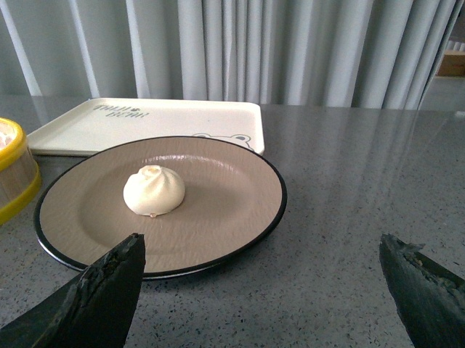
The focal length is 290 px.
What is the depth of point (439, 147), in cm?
49.4
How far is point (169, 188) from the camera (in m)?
0.270
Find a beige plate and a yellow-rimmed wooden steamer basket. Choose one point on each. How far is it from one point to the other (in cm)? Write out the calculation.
Beige plate: pixel (233, 204), depth ~ 29.1 cm
Yellow-rimmed wooden steamer basket: pixel (19, 175), depth ~ 31.8 cm
Difference in the image plane ~ 23.8 cm
Depth difference = 31.8 - 29.1 = 2.7 cm
Straight-line distance = sqrt(difference in the image plane**2 + depth difference**2) = sqrt(23.8**2 + 2.7**2) = 24.0 cm
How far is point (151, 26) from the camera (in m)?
0.624
